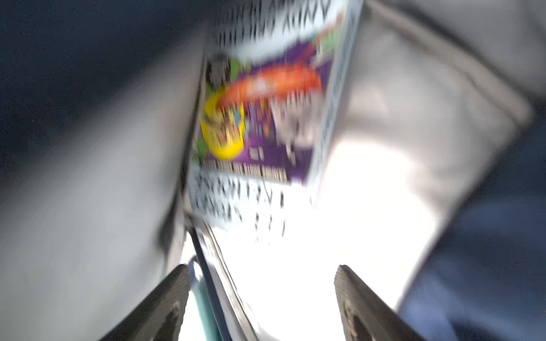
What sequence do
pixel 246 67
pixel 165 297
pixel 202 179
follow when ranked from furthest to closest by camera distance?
1. pixel 202 179
2. pixel 246 67
3. pixel 165 297

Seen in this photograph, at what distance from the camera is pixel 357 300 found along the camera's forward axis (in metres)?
0.07

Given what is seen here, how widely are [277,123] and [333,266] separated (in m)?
0.13

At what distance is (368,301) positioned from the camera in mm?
65

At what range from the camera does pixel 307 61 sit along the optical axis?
0.476 ft

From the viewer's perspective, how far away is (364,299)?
67mm

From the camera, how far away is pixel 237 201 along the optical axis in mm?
180

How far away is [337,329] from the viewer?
0.17 m

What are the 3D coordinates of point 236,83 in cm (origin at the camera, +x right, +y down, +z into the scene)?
(-2.5, -7.0, 17.4)

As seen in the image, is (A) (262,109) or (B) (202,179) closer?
(A) (262,109)

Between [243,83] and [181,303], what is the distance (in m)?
0.15

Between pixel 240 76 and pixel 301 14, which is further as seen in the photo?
pixel 240 76

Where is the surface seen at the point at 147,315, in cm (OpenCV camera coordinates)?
(-4.0, 4.9, 6.6)

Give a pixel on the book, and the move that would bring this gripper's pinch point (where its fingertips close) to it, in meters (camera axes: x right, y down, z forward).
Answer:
[259,117], offset (-0.003, -0.089, 0.070)

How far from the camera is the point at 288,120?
154 millimetres

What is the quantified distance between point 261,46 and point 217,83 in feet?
0.17

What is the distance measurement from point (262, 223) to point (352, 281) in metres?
0.10

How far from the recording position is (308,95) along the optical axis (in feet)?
0.48
